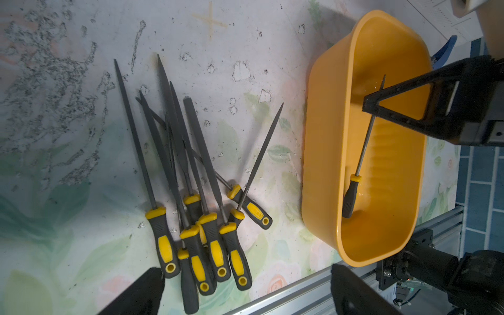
Q: Can you confirm the black-and-yellow handle at (156, 215) lies to the right of the end effector? (Y/N)
A: N
Q: Is the gripper going to be short of the black-and-yellow handle at (156, 215) even after moving 3.5 cm in the direction it points? (Y/N)
A: Y
